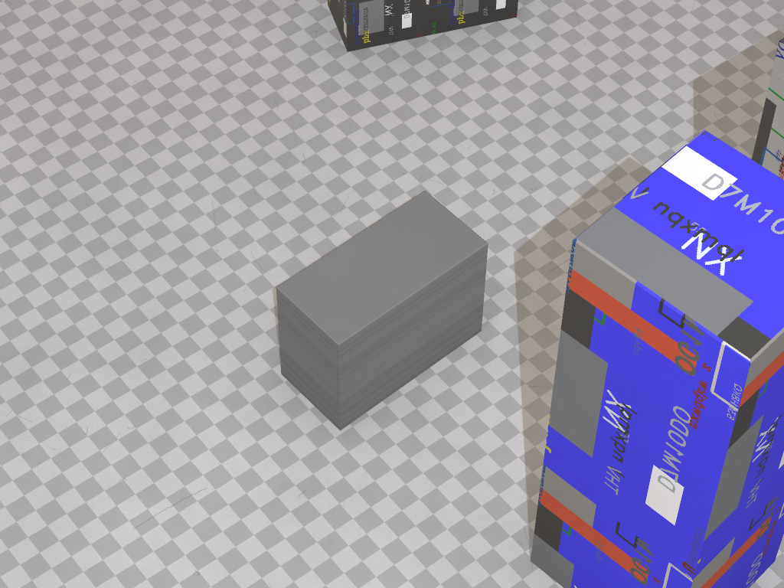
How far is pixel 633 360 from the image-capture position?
63.4 centimetres

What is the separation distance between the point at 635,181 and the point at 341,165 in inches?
5.63

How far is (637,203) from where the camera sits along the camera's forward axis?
0.627 metres

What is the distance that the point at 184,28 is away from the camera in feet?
3.201

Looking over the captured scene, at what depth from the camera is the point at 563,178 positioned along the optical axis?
913 mm

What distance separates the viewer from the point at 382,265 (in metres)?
0.795

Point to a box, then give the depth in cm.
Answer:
[671, 384], 62.6 cm

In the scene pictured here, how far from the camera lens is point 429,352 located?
2.722 feet

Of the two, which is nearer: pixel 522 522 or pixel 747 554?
pixel 747 554

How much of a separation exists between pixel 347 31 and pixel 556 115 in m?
0.115

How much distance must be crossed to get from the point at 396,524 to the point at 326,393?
6.5 centimetres

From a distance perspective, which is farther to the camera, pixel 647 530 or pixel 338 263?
pixel 338 263

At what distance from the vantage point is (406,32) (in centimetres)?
96.7

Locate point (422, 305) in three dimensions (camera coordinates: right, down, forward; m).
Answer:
(0.013, 0.005, 0.798)

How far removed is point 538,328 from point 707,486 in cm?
21.8

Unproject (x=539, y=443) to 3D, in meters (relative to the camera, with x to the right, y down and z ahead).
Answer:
(0.064, 0.065, 0.814)

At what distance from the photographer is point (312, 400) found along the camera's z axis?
823 millimetres

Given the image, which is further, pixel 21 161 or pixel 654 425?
pixel 21 161
